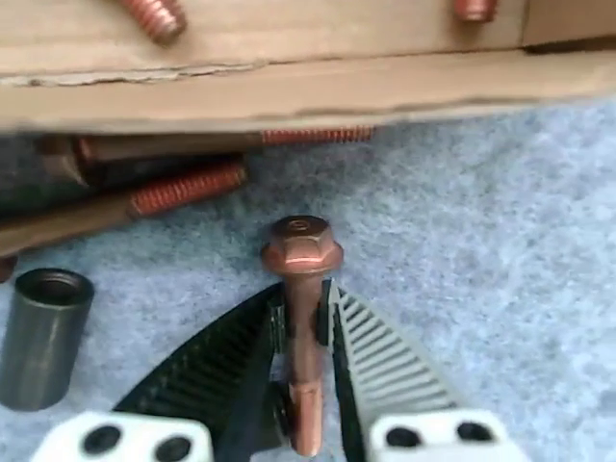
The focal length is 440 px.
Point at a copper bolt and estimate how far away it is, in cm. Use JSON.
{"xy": [300, 248], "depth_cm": 11.1}
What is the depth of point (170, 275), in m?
0.140
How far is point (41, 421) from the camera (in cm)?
15.3
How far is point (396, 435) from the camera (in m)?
0.074
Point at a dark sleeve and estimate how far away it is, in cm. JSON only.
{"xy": [43, 326], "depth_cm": 12.1}
